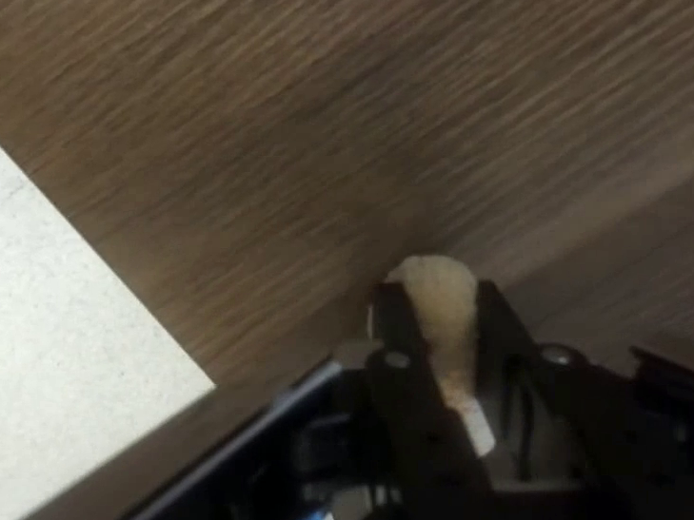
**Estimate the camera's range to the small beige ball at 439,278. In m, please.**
0.170 m

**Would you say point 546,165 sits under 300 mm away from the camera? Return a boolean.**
true

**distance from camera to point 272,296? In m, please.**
0.189 m

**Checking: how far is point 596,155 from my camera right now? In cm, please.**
17.8 cm

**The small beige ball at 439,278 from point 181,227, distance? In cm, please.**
6.8 cm

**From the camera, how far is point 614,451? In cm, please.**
9.5 cm

